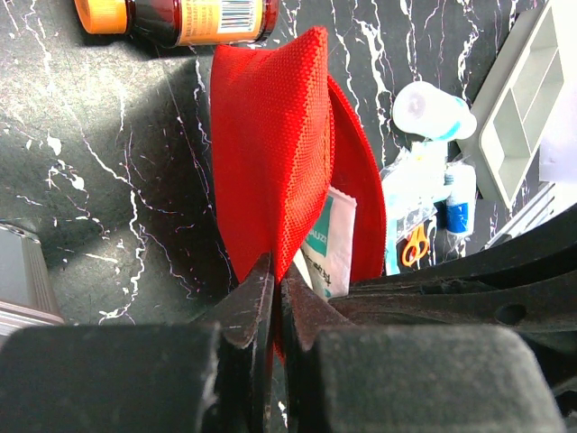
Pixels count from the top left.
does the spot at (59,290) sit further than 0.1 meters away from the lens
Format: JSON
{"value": true}
